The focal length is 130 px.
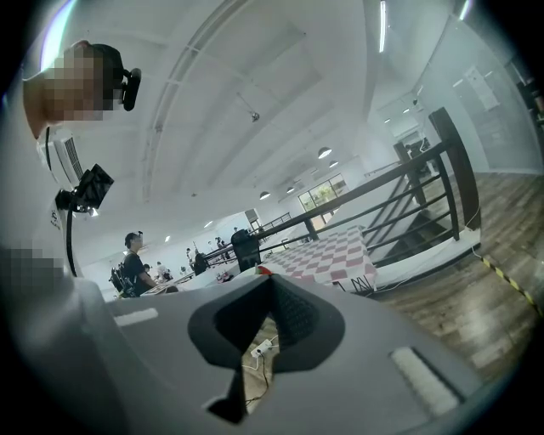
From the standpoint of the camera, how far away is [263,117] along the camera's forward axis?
3.296 metres

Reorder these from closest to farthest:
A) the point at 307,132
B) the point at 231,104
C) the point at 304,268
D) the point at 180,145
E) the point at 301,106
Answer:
the point at 304,268, the point at 231,104, the point at 180,145, the point at 301,106, the point at 307,132

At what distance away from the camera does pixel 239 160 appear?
470.6cm

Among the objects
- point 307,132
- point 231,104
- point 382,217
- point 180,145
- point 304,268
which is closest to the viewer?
point 304,268

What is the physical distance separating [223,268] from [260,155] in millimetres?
4596

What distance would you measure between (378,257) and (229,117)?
4960 millimetres

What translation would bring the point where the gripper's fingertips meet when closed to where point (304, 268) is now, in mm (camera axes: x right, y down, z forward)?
(242, 333, 753)

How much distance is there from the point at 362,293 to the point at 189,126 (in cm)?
445.0

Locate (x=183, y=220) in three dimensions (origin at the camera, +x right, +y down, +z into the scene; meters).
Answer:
(-3.816, 0.248, 4.915)

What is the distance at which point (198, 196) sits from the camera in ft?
17.031

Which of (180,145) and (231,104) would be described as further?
(180,145)

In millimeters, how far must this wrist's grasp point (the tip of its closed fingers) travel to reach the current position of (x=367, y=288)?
1633

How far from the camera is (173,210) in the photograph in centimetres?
461.5

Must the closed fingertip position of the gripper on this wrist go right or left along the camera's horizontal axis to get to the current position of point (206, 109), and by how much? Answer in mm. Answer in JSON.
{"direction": "left", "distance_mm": 1473}

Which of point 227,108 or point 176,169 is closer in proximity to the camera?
point 227,108

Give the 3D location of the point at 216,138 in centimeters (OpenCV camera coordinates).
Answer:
(-160.1, -222.5, 323.7)

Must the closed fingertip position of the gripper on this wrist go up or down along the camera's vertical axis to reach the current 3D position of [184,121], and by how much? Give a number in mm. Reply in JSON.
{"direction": "up", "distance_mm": 2206}

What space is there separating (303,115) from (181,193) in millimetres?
5580

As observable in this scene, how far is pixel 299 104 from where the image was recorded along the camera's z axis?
319.4cm

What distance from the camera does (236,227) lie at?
20.806 feet

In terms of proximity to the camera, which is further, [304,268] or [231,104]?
[231,104]

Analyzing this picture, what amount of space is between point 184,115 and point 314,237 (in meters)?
3.526

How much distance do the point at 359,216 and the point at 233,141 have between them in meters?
4.051

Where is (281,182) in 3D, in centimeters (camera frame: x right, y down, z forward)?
(56.5, -182.0, 704.0)

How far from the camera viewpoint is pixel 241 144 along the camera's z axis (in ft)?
13.196

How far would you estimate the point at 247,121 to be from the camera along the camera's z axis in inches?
125.64

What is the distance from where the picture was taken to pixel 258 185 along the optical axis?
692.4cm
